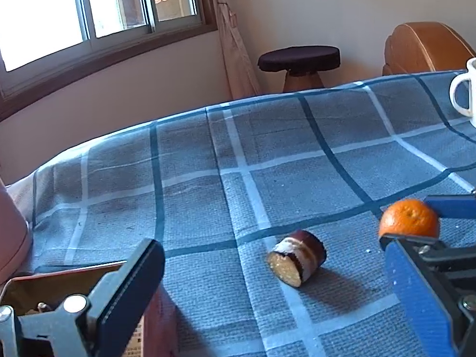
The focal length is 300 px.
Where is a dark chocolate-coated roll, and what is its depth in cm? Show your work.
Location: (297, 257)
Opposite edges: (280, 240), (314, 274)
Size in the image = √((314 − 280)² + (274 − 240)²) = 48 px
True size ≈ 3.4 cm
Depth = focal length × true size ÷ size in the image = 300 × 3.4 ÷ 48 = 21.2 cm
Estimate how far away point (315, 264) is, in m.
0.20
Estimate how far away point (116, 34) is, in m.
1.29
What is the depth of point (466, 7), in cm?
181.0
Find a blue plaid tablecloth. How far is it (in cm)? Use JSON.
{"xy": [282, 159], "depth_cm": 34.8}
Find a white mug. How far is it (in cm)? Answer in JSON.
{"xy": [472, 94], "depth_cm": 36.2}
